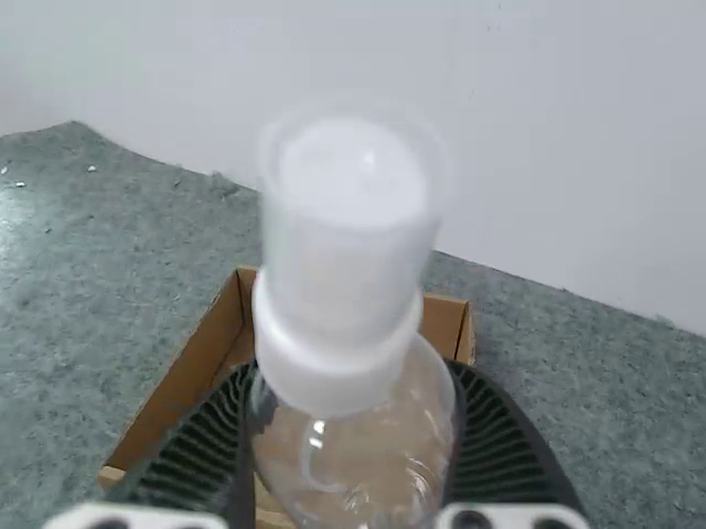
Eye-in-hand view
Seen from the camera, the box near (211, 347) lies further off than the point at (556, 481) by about 26.3 cm.
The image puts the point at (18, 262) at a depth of 44.5 cm.
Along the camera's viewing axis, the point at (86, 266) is 44.2 cm out.
